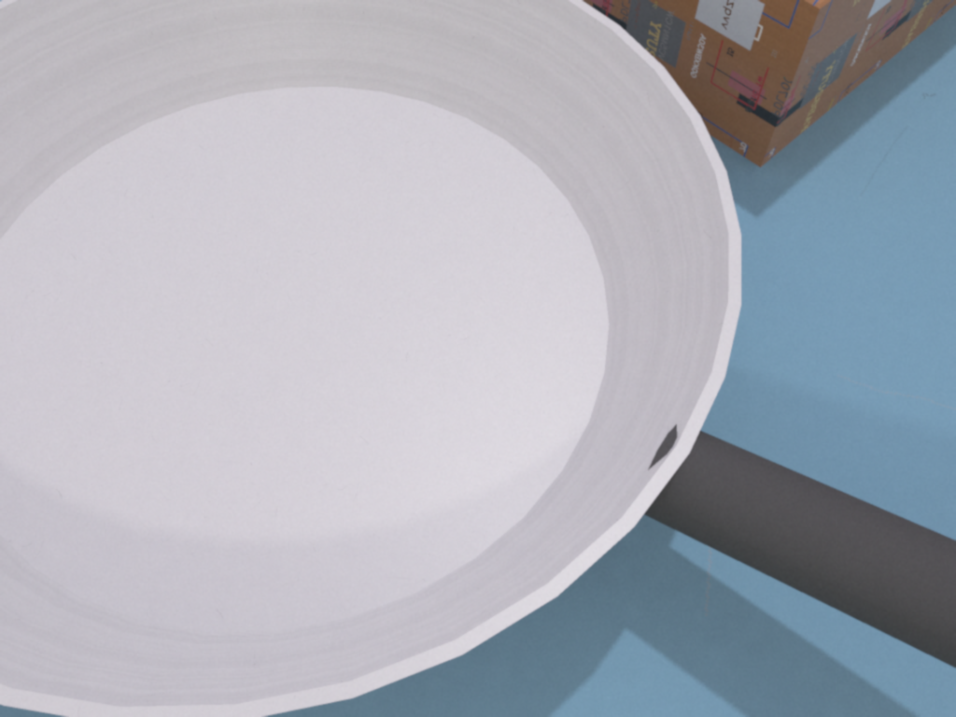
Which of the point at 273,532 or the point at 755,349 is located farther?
the point at 755,349

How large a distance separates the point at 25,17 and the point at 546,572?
228 millimetres

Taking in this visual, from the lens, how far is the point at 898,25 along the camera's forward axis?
0.971ft

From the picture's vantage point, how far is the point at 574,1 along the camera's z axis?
0.860 ft

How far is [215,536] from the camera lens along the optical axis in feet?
0.71

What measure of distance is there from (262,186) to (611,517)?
163 mm

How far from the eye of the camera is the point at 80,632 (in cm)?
19.0

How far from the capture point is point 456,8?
282mm

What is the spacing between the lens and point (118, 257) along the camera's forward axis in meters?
0.26

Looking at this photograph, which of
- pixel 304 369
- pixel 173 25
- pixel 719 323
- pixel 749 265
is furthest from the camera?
pixel 173 25

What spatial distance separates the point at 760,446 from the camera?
9.19 inches

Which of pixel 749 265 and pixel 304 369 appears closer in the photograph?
pixel 304 369

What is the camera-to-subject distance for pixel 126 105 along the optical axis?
0.946ft

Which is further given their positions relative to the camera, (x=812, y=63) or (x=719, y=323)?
(x=812, y=63)

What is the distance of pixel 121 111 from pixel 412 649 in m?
0.21

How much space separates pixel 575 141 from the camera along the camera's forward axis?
0.27m

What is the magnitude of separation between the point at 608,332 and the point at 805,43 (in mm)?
98

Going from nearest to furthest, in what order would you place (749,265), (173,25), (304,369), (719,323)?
(719,323) → (304,369) → (749,265) → (173,25)

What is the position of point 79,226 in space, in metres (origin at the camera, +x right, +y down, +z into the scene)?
(-0.122, -0.040, 0.270)

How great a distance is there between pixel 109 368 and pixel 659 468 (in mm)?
153

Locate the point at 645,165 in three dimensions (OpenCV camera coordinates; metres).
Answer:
(0.047, -0.054, 0.248)

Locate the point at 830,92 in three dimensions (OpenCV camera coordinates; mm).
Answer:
(116, -87, 289)

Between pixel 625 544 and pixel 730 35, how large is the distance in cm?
15.5
